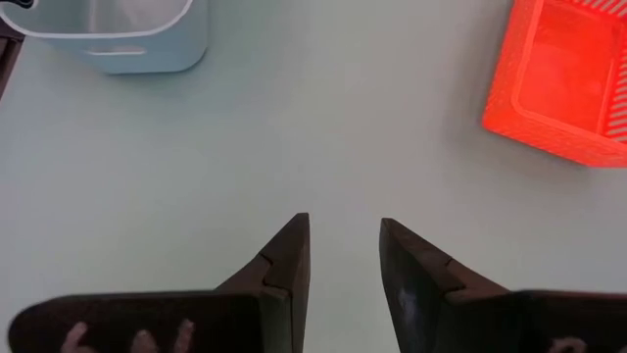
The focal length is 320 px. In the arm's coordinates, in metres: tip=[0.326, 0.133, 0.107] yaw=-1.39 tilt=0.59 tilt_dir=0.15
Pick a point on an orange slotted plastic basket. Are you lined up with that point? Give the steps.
Orange slotted plastic basket: pixel (555, 108)
Where the gripper would land: (328, 242)
Gap right in the picture ≈ 0.176 m
Gap up in the picture ≈ 0.103 m
Picture right, in the arm's axes = (cos(yaw), sin(yaw)) = (cos(-1.39), sin(-1.39)) = (0.180, -0.984)
Picture up, in the arm's axes = (-sin(yaw), cos(yaw)) = (0.984, 0.180)
Move = gap right * picture right + gap up * picture up = 0.176 * (0.180, -0.984) + 0.103 * (0.984, 0.180) = (0.133, -0.155) m
New position = tip + move = (0.326, 0.133) + (0.133, -0.155) = (0.459, -0.022) m
Distance to move = sqrt(0.133^2 + (-0.155)^2) = 0.204 m
Lined up (within 0.02 m)? 0.204 >= 0.02, so no
